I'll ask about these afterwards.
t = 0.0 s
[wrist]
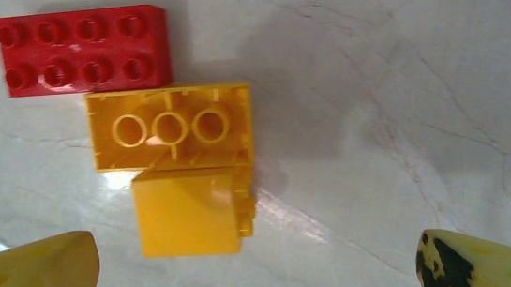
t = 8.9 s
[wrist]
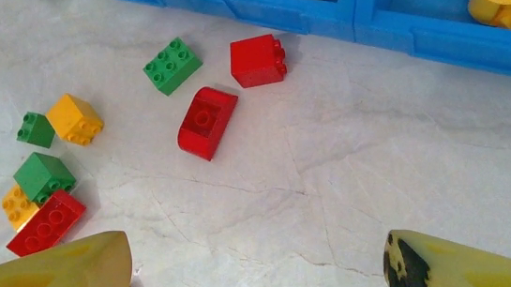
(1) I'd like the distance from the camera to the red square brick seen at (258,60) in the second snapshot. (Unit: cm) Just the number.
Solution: 31.0
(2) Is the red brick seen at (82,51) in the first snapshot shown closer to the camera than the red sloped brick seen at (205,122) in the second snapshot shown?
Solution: yep
